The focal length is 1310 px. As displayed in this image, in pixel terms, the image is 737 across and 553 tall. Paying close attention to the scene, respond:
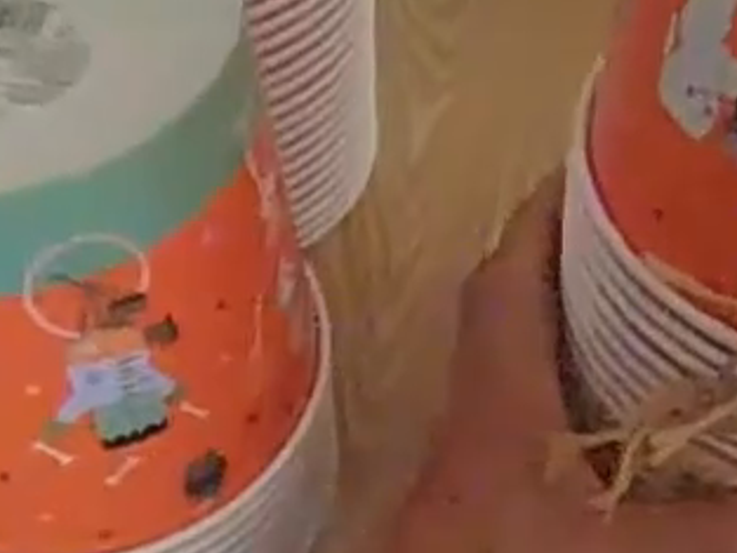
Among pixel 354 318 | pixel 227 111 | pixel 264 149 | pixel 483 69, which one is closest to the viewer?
pixel 227 111

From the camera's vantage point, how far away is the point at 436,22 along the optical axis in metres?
0.620

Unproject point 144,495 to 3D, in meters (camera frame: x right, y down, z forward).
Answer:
(-0.061, 0.060, 0.357)

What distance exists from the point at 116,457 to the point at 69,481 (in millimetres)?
14

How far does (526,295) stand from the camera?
37.8 centimetres

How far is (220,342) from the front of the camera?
1.141ft

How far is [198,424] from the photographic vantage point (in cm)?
35.6

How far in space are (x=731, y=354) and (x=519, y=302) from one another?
81 millimetres

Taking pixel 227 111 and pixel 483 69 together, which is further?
pixel 483 69

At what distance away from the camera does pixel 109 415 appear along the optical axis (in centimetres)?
33.1

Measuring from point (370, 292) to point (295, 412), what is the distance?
0.133 m

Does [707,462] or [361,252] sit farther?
[361,252]

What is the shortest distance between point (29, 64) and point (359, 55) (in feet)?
0.747

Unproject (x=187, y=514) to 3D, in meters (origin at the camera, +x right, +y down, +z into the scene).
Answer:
(-0.052, 0.068, 0.371)

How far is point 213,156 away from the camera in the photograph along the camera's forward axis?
321 millimetres

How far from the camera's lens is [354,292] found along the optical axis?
1.713 feet

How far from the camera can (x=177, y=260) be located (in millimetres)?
319

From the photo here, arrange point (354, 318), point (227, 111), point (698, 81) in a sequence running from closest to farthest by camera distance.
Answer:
point (698, 81) → point (227, 111) → point (354, 318)

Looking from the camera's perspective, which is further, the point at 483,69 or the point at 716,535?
the point at 483,69

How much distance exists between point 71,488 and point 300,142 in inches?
8.22

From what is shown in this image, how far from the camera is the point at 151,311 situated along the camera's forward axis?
318 millimetres

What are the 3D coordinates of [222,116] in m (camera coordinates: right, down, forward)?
(-0.036, -0.039, 0.320)

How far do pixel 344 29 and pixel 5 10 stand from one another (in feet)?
0.644
